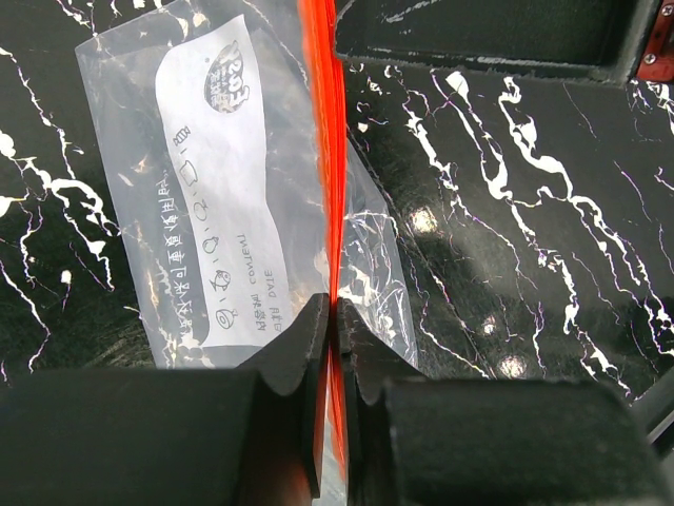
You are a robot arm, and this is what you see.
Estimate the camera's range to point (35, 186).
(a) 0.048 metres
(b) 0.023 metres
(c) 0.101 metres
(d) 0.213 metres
(d)
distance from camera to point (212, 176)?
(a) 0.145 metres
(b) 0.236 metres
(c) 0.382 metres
(b)
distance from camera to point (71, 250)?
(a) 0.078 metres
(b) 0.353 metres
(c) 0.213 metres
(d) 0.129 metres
(c)
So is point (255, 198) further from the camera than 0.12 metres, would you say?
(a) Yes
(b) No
(a)
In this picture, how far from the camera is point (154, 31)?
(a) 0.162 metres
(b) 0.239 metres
(b)
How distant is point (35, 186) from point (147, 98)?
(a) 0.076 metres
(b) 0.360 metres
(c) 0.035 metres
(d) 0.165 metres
(a)
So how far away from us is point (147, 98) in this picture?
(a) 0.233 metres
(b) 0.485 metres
(a)
